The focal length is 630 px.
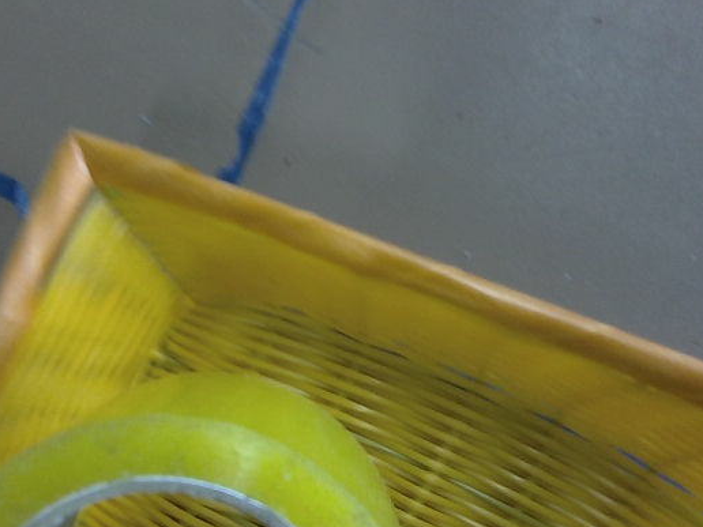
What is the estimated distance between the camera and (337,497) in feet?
0.38

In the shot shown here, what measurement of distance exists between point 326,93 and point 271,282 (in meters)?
0.09

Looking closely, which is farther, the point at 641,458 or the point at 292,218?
the point at 641,458

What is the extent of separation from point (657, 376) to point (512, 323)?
41 mm

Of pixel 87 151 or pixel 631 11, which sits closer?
pixel 87 151

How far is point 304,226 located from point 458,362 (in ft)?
0.26

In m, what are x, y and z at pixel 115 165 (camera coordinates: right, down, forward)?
(-0.076, -0.031, 0.199)

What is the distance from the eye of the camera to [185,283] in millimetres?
242

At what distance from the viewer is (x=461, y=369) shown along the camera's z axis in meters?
0.23

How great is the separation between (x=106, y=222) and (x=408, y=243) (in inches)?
4.56

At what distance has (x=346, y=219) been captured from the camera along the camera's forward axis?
26.1 centimetres

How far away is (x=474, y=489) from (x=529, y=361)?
2.44 inches

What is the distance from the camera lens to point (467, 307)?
183 millimetres

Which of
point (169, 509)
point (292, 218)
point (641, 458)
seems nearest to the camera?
point (292, 218)

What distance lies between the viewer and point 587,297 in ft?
0.81

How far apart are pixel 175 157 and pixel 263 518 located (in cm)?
19.5

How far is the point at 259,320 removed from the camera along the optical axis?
246 millimetres

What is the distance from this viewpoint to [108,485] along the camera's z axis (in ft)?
0.37

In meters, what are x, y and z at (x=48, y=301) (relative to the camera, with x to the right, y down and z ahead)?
(-0.100, 0.013, 0.204)

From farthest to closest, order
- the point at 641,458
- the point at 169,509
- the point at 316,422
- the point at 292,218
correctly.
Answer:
the point at 169,509, the point at 641,458, the point at 292,218, the point at 316,422

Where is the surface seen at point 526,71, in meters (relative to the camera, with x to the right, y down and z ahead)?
(0.071, -0.078, 0.260)

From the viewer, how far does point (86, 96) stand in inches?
11.13

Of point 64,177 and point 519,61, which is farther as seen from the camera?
point 519,61
